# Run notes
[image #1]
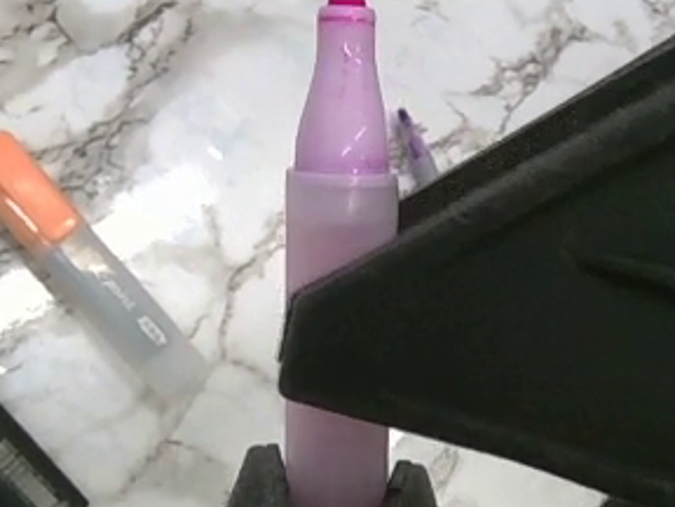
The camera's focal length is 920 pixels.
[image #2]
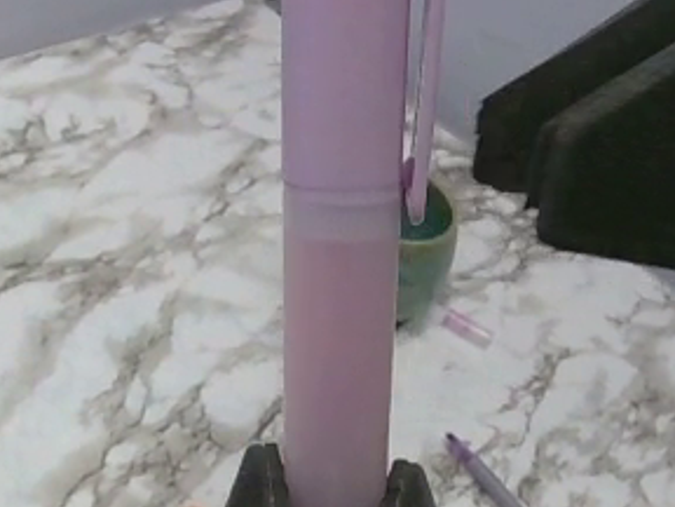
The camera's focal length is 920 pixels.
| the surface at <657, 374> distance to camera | 71 centimeters |
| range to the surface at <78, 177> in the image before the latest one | 37 centimeters |
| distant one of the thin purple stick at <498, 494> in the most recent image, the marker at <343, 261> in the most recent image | the thin purple stick |
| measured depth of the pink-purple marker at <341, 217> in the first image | 12 centimeters |
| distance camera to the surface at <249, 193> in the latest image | 75 centimeters |
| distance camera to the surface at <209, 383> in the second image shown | 59 centimeters |
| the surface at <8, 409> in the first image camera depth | 33 centimeters |
